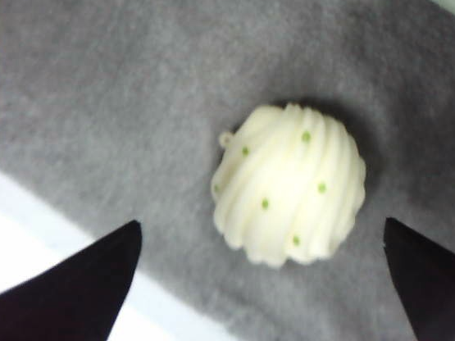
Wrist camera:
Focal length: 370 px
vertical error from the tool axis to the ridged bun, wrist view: 0.015m up
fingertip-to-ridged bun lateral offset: 0.008m right
